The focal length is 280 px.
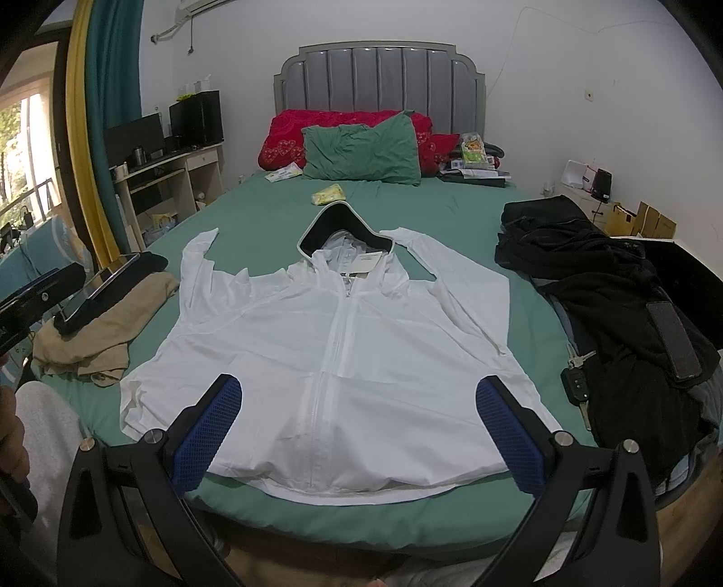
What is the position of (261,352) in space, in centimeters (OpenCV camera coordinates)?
(-14.2, 7.5, 38.5)

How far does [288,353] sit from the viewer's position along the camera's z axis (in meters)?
0.384

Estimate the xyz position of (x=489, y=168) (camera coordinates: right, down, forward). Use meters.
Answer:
(0.662, -0.673, 1.193)

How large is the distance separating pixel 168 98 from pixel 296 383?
255.3cm

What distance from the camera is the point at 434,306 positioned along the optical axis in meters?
0.464

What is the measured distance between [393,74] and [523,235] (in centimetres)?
153.9

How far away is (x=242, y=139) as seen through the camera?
5.712 ft

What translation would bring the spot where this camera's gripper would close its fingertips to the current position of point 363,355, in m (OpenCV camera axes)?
(0.005, 0.040, 0.257)

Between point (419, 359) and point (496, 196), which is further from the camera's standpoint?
point (496, 196)

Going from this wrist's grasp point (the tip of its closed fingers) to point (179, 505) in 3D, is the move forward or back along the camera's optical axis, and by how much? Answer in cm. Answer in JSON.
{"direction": "back", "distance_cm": 8.9}

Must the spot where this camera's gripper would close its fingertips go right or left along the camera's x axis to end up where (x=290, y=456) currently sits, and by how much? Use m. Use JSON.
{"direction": "left", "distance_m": 0.065}

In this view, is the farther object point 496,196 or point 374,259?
point 496,196

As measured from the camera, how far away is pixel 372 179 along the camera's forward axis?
117.6 cm

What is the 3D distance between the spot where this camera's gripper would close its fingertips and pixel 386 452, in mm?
150

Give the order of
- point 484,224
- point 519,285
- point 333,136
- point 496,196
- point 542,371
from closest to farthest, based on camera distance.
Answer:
point 542,371 < point 519,285 < point 484,224 < point 496,196 < point 333,136

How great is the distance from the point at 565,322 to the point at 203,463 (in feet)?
1.790

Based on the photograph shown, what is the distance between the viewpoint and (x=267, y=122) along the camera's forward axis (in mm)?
1658

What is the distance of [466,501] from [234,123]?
7.785 ft

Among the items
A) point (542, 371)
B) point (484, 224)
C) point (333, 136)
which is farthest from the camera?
point (333, 136)

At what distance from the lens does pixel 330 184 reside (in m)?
1.180

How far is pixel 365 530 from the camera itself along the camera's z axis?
0.653 feet

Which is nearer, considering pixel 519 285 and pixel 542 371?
pixel 542 371

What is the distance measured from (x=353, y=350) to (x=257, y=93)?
205.9 centimetres

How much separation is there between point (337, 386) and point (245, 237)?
24.37 inches

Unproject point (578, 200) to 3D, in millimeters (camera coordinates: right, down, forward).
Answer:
(1539, -702, 1414)

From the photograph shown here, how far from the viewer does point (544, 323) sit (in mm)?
423

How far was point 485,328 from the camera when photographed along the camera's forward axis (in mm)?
410
